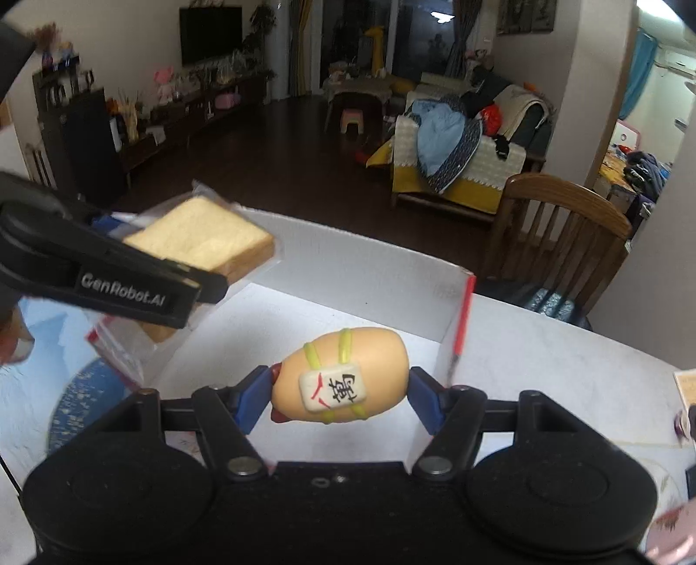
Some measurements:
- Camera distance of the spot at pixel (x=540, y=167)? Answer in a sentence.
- From the viewpoint of this photo, the spot at pixel (x=540, y=167) is 143 cm away.
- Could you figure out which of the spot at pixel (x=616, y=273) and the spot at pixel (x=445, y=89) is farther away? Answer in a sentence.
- Given the spot at pixel (x=616, y=273) and the spot at pixel (x=445, y=89), the farther one from the lens is the spot at pixel (x=445, y=89).
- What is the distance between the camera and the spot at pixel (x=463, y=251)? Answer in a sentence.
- The depth of the spot at pixel (x=463, y=251) is 163 cm.
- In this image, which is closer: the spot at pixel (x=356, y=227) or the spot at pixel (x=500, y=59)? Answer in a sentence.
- Between the spot at pixel (x=356, y=227) and the spot at pixel (x=500, y=59), the one closer to the camera is the spot at pixel (x=356, y=227).
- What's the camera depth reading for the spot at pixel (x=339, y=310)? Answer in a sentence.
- The z-distance from the camera to the spot at pixel (x=339, y=310) is 38 cm.
